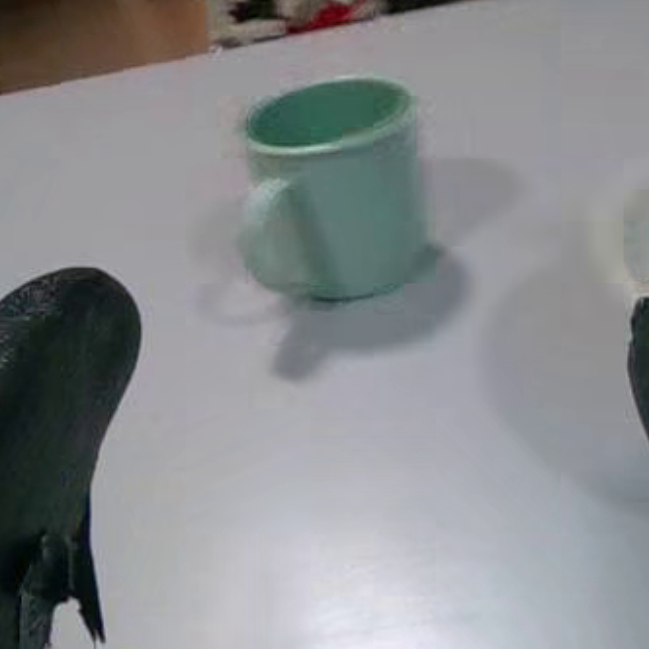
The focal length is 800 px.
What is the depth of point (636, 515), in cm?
24.0
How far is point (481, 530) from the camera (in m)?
0.247
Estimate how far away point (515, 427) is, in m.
0.279
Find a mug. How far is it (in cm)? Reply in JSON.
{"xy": [335, 184], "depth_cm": 32.1}
